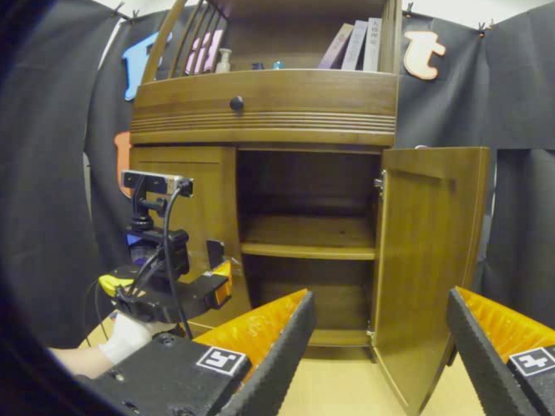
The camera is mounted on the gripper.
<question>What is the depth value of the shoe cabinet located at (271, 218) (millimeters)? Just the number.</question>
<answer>765</answer>
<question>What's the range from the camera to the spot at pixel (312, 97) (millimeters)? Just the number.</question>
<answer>417</answer>
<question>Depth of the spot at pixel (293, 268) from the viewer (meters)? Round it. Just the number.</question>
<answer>0.84</answer>
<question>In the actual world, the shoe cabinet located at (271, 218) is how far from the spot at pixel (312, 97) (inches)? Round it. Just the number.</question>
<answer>17</answer>
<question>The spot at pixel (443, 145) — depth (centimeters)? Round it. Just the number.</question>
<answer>88</answer>
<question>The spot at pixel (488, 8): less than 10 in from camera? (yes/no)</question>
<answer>no</answer>
